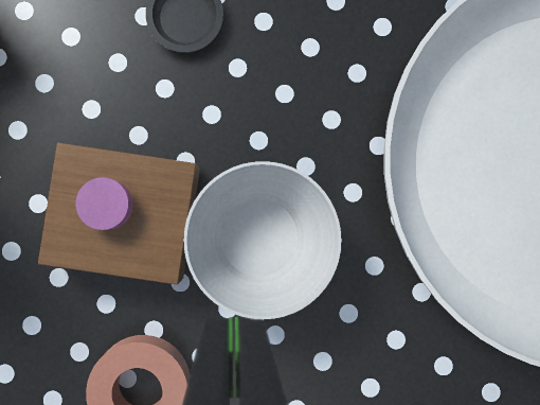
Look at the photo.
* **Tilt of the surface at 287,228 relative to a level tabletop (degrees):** 0°
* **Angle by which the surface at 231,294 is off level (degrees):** 67°
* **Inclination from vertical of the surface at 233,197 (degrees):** 26°
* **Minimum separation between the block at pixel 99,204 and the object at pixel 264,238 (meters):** 0.006 m
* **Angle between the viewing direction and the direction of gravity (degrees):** 5°
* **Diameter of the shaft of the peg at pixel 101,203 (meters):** 0.030 m
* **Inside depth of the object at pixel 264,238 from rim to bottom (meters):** 0.042 m
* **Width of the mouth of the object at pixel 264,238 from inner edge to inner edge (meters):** 0.087 m
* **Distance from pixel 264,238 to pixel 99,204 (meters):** 0.108 m
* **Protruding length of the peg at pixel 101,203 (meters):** 0.014 m
